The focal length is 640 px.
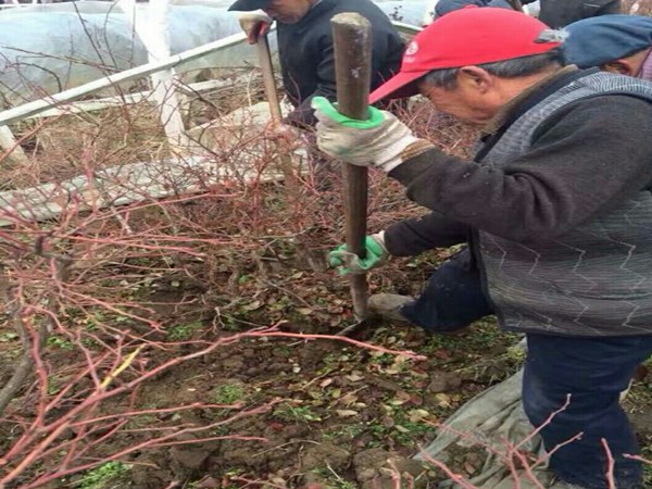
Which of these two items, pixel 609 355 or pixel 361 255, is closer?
pixel 609 355

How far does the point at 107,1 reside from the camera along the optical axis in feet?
27.0

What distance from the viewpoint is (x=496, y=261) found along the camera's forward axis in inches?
74.4

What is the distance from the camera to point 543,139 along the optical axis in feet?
5.02

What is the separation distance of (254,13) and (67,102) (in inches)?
43.0

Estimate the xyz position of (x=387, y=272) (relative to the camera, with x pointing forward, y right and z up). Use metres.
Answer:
(3.30, 0.32, -0.14)

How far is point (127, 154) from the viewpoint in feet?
10.8

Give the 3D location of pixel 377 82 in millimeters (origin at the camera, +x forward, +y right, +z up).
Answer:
(3312, 268, 843)

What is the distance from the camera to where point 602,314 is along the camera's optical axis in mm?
1775

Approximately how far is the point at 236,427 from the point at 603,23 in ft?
6.86

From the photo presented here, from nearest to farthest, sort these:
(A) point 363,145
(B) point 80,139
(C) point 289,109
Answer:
(A) point 363,145
(B) point 80,139
(C) point 289,109

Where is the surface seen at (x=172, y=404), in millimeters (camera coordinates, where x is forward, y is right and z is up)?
(2518, -606, -632)

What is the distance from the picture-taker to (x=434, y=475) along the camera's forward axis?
2.24m

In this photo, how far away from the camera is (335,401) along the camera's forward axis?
101 inches

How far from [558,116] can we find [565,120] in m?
0.04

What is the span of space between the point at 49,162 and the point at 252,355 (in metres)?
1.48

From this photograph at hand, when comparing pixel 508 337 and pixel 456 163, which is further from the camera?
pixel 508 337

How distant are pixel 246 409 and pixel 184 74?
3214mm

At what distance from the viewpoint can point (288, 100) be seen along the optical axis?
4.02 metres

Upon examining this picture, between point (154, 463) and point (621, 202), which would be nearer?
point (621, 202)

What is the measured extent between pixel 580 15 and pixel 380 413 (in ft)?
10.4

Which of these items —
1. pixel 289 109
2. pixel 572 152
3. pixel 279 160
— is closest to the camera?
pixel 572 152

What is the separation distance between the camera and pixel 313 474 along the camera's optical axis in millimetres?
2207
